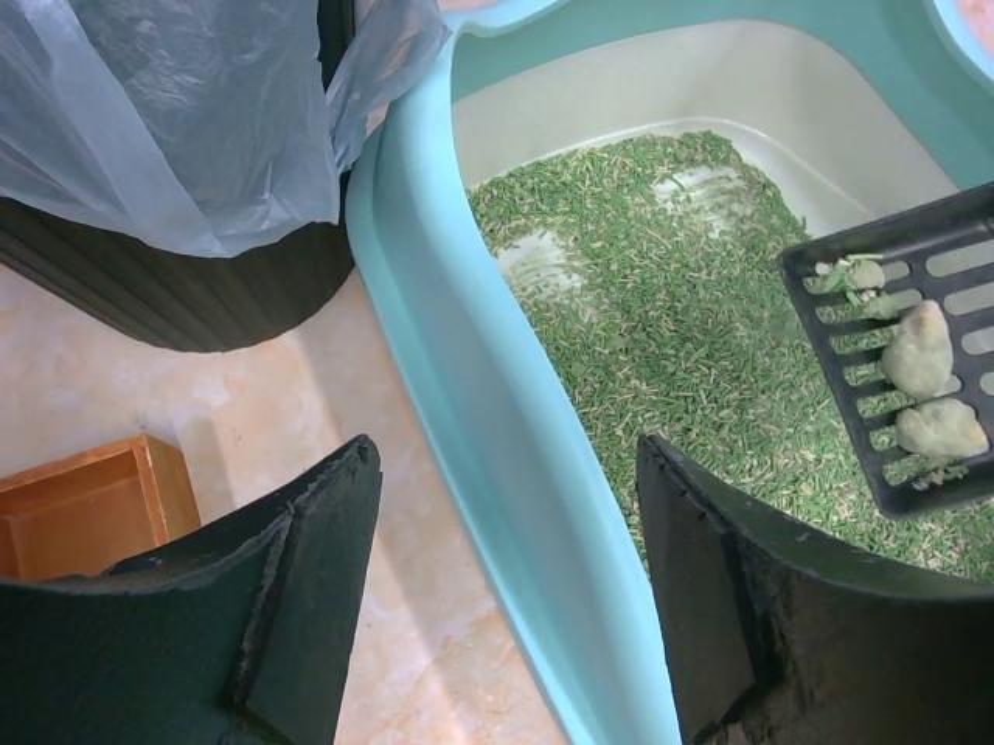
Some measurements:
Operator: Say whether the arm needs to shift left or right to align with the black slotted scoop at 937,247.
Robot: Right
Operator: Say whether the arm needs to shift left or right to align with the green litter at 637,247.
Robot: Right
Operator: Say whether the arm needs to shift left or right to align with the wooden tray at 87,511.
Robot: Left
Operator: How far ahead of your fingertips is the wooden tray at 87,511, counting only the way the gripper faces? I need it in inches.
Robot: Roughly 2.5 in
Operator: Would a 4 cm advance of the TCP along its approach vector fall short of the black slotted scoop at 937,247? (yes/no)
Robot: Yes
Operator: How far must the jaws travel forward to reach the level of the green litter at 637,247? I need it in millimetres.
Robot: Roughly 239 mm
